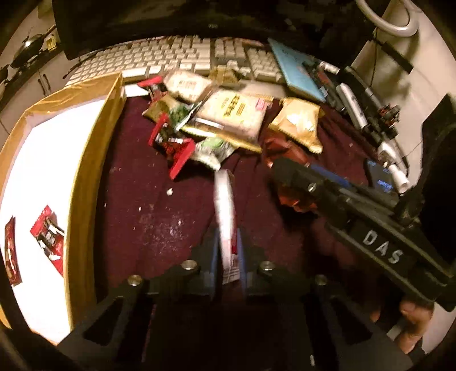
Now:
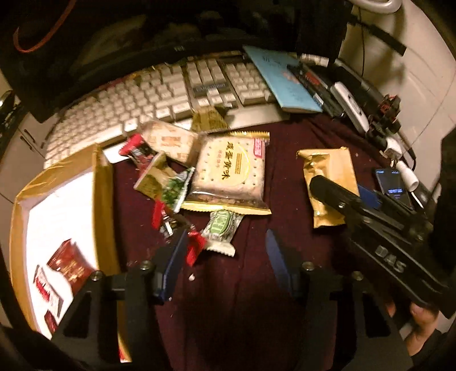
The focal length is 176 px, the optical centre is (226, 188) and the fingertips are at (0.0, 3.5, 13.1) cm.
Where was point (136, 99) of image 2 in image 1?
[164, 53]
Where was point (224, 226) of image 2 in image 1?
[216, 145]
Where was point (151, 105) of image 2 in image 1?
[176, 59]
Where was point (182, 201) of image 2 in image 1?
[183, 124]
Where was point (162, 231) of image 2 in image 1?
[157, 139]
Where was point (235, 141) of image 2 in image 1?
[242, 95]
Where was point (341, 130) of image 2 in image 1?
[339, 121]
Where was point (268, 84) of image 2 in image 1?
[281, 68]
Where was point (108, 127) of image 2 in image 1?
[134, 68]
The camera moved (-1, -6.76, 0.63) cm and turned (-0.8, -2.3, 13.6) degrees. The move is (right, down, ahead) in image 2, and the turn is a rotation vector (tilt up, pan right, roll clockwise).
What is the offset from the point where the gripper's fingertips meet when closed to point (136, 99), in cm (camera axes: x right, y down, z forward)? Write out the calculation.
In image 1: (164, 53)
Lens distortion: too large to triangulate
Depth ≈ 21.6 cm
Right of the camera ≈ -13.7 cm
Down from the camera ≈ -13.4 cm
From the fingertips = (right, down, depth) - fingertips = (-13.7, -13.4, 21.6) - (0.0, 3.5, 13.1) = (-13.7, -16.9, 8.5) cm
Is that point where the fingertips would close? no
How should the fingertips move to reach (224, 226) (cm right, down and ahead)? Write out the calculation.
In image 1: (216, 145)
Lens distortion: small
With the camera's turn undone = (216, 145) rotated by (0.8, 2.3, -13.6) degrees = (213, 145)
Disparity in y = 145 - 226 = -81 px
Pixels from centre = 145 - 188 = -43 px
Depth = (focal length · move down - pixels from centre · move ahead) / disparity = (176 · (-6.76) - (-43) · 0.63) / (-81) = (-1189.76 - (-27.09)) / (-81) = -1162.67 / (-81) = 14.4 cm
Right of the camera = (x - centre x) · depth / focal length = (224 - 226) · 14.4 / 176 = -0.2 cm
Down from the camera = (y - centre y) · depth / focal length = (226 - 188) · 14.4 / 176 = 3.1 cm
From the fingertips = (right, down, depth) - fingertips = (-0.2, 3.1, 14.4) - (0.0, 3.5, 13.1) = (-0.2, -0.4, 1.3) cm
Is that point where the fingertips would close? maybe
